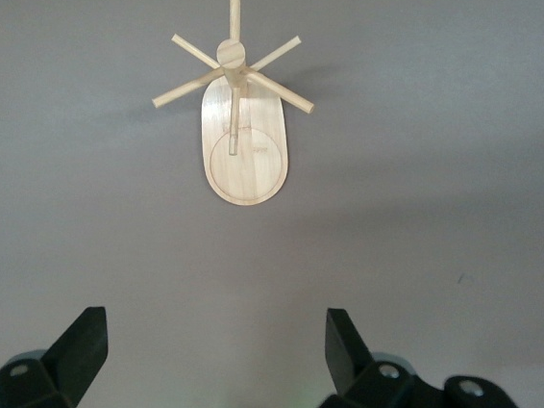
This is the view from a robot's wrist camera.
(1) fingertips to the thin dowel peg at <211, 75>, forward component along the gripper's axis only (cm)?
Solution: 22.0 cm or so.
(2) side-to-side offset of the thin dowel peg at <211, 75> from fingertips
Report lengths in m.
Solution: Estimate: 0.017 m to the left.
